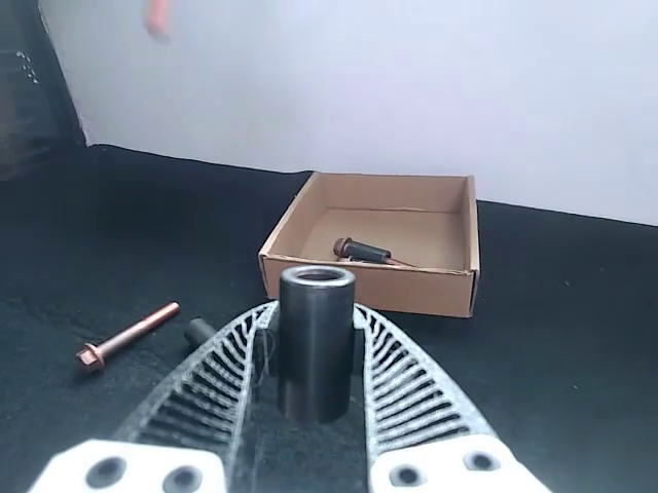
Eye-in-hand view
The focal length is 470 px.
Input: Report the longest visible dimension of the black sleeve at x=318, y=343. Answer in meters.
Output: About 0.041 meters, I think.
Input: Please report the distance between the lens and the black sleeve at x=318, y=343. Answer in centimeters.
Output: Somewhere near 11.9 centimeters.
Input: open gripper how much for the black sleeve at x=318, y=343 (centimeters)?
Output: That'd be about 2.0 centimeters.
